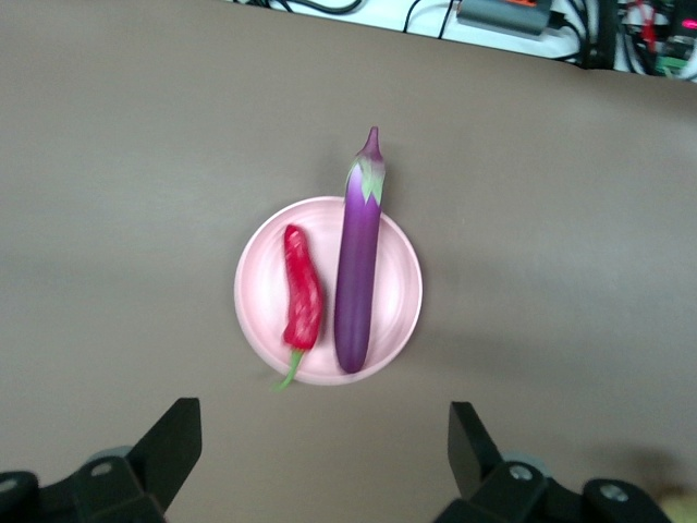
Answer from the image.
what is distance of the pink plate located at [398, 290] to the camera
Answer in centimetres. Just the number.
46.3
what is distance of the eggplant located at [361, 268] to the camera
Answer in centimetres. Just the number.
41.8
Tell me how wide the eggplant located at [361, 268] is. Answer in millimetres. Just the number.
35
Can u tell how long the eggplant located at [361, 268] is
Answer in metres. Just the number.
0.248
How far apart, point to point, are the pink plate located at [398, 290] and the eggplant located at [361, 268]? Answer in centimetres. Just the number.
6.6
